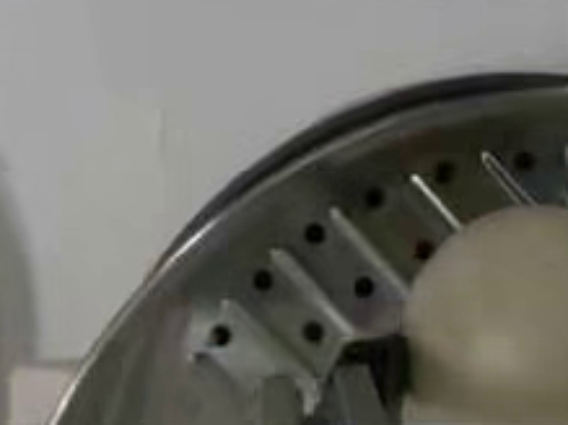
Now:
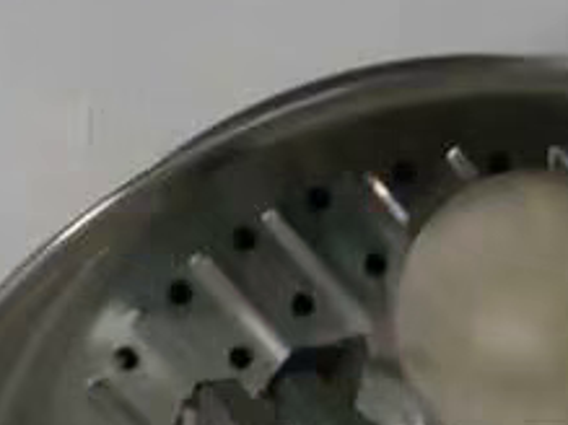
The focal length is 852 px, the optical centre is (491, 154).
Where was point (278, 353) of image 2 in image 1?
[345, 330]
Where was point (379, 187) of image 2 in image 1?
[424, 187]
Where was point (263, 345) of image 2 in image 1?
[331, 323]
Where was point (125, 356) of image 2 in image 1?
[220, 333]
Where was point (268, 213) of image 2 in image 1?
[333, 211]
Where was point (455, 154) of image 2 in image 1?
[486, 156]
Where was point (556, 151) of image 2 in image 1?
out of view
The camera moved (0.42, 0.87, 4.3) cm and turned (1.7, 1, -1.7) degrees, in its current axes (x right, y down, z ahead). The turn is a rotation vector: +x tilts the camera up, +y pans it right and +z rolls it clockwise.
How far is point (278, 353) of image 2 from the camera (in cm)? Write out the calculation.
In image 1: (345, 330)
Lens distortion: small
Corrected for the turn = (345, 330) rotated by (-1.7, -1, 1.7) degrees = (323, 352)
Shift in x = 323 − 278 = 45 px
Pixels from centre = 323 − 491 = -168 px
Depth = (focal length × move right − pixels from centre × move ahead) / shift = (852 × 0.42 − (-168) × 4.3) / 45 = (357.84 − (-722.4)) / 45 = 1080.24 / 45 = 24.0 cm
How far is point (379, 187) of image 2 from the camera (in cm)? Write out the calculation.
In image 1: (424, 187)
Lens distortion: small
Corrected for the turn = (424, 187) rotated by (-1.7, -1, 1.7) degrees = (408, 210)
Shift in x = 408 − 379 = 29 px
Pixels from centre = 408 − 491 = -83 px
Depth = (focal length × move right − pixels from centre × move ahead) / shift = (852 × 0.42 − (-83) × 4.3) / 29 = (357.84 − (-356.9)) / 29 = 714.74 / 29 = 24.6 cm
